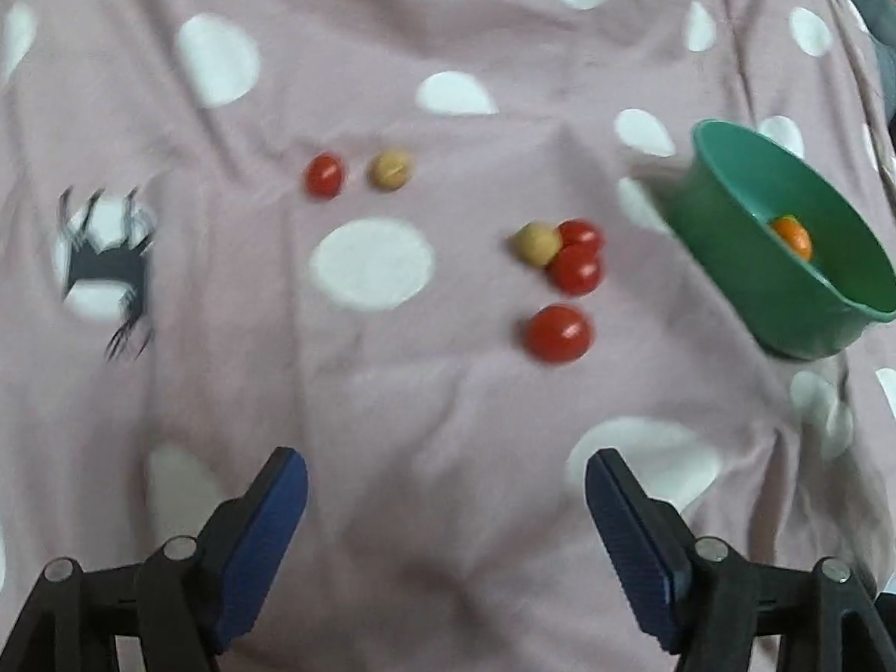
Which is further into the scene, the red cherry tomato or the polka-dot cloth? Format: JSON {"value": "polka-dot cloth"}
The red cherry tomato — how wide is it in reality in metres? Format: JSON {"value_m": 0.04}
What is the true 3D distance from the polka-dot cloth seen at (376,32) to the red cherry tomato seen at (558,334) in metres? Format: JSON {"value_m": 0.27}
